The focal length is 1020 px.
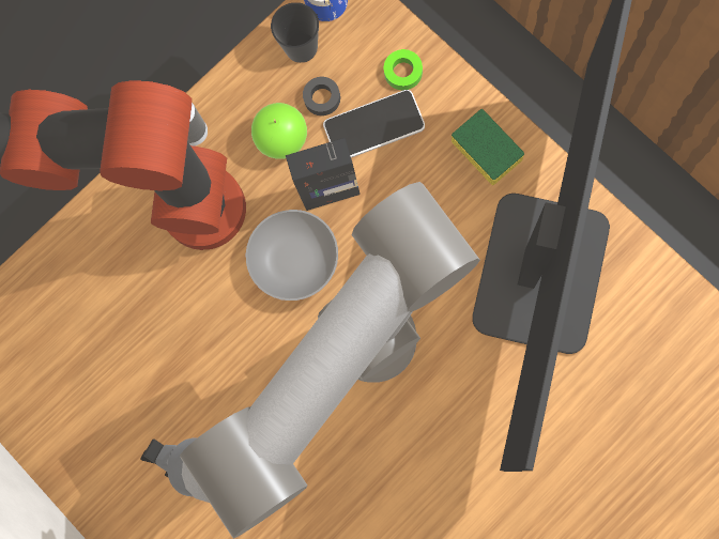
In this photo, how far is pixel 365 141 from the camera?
1.571m

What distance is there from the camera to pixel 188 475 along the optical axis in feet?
3.730

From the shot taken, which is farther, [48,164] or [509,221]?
[509,221]

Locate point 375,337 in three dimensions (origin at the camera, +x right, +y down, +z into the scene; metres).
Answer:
(0.017, 0.072, 1.091)

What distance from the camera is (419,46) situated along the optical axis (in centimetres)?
160.4

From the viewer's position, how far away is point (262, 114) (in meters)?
1.523

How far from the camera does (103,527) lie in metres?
1.491

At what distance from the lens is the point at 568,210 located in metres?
1.213

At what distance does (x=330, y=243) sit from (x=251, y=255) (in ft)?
0.386

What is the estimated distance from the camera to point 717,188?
2111 millimetres

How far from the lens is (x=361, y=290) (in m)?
1.088

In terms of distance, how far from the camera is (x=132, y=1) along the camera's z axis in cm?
232.6

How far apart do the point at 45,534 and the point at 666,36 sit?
130.1cm

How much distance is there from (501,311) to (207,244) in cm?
44.8

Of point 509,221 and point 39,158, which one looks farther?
point 509,221

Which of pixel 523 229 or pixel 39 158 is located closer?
pixel 39 158

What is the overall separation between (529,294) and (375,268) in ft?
1.573

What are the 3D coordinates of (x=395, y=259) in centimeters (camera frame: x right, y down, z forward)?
(3.8, -1.1, 107.8)

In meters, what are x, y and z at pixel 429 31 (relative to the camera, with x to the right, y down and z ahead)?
(0.110, -0.374, 1.608)

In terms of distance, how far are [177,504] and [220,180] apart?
474 mm

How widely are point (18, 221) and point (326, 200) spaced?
3.229 feet
